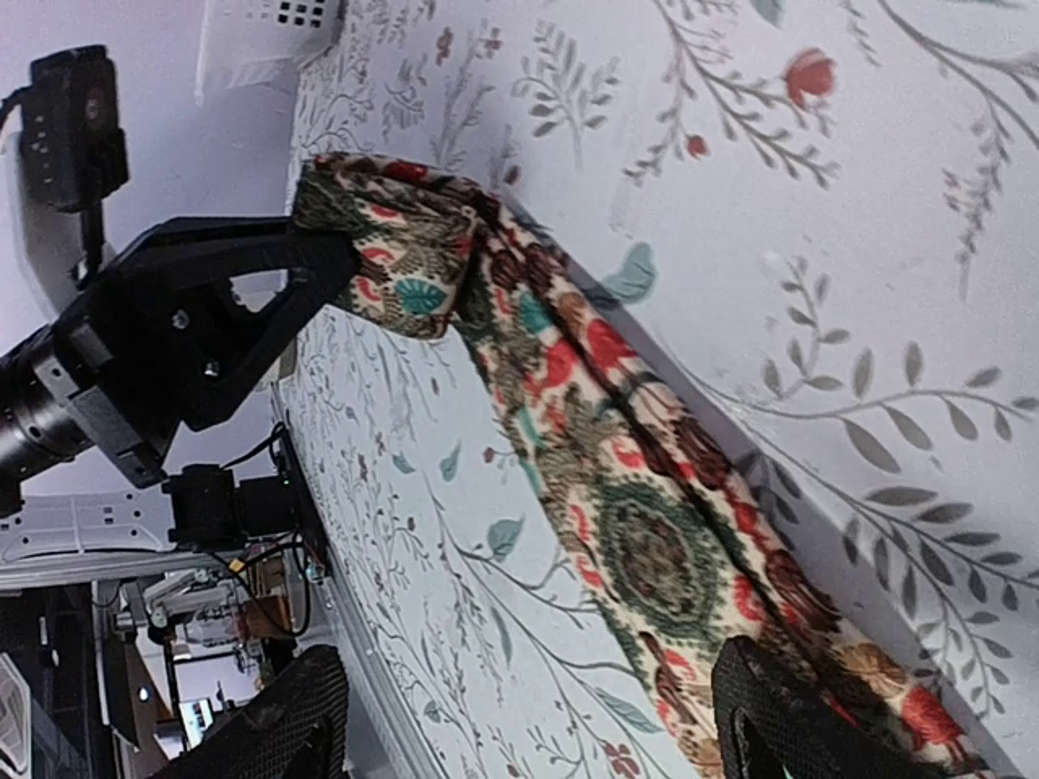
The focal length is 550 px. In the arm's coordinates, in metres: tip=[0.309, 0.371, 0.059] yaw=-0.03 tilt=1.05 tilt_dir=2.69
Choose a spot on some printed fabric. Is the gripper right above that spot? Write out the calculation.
Printed fabric: at (676, 552)
Going straight down, the gripper lands at: (670, 611)
Gap right in the picture: about 0.000 m
Gap up in the picture: about 0.015 m
Picture right, in the arm's axes = (cos(yaw), sin(yaw)) = (cos(-0.03), sin(-0.03)) = (1.000, -0.030)
Picture up, in the arm's axes = (-sin(yaw), cos(yaw)) = (0.030, 1.000)
Move = gap right * picture right + gap up * picture up = 0.000 * (1.000, -0.030) + 0.015 * (0.030, 1.000) = (0.000, 0.015) m
Target = tip + move = (0.309, 0.371) + (0.000, 0.015) = (0.309, 0.386) m
Length of the move = sqrt(0.000^2 + 0.015^2) = 0.015 m
Lined up (within 0.02 m)? 0.015 < 0.02, so yes
